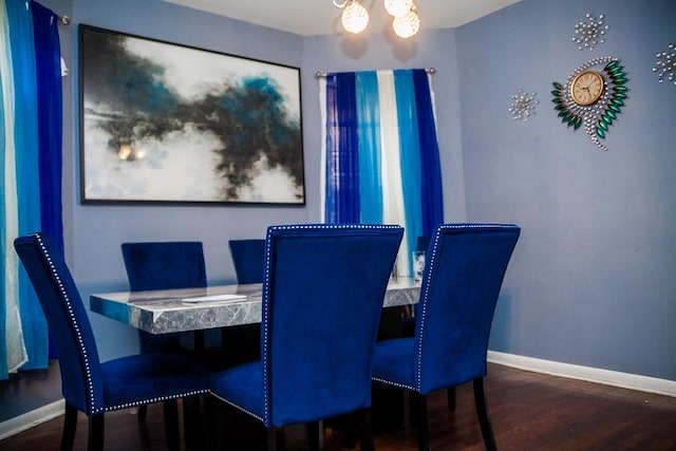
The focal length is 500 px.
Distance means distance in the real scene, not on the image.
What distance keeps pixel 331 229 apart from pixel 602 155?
252 centimetres

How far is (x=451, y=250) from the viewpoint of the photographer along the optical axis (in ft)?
5.65

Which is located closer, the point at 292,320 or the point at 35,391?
the point at 292,320

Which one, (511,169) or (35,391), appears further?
(511,169)

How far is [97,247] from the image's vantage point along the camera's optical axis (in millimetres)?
3184

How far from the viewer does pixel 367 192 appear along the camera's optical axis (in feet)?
13.1

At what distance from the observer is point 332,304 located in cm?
145

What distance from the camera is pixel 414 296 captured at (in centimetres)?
214

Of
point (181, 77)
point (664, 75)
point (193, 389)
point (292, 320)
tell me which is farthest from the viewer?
point (181, 77)

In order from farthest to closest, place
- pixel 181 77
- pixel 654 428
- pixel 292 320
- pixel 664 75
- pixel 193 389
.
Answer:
pixel 181 77 → pixel 664 75 → pixel 654 428 → pixel 193 389 → pixel 292 320

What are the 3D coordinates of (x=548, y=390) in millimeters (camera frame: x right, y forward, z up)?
(1266, 3023, -990)

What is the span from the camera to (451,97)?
415 centimetres

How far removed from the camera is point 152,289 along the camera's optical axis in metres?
2.71

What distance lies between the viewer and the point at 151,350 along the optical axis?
2.51 m

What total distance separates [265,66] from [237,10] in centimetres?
44

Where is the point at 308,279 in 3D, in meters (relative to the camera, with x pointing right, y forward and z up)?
(-0.08, 1.39, -0.15)

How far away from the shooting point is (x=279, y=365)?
1410 millimetres

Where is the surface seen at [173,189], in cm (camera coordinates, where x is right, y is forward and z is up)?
(-113, 346, 25)

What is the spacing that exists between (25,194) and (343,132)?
7.45ft

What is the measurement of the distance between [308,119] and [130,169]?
146cm

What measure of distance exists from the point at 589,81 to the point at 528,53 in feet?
1.84

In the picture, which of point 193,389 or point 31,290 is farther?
point 31,290

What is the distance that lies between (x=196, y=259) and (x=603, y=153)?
2600 millimetres
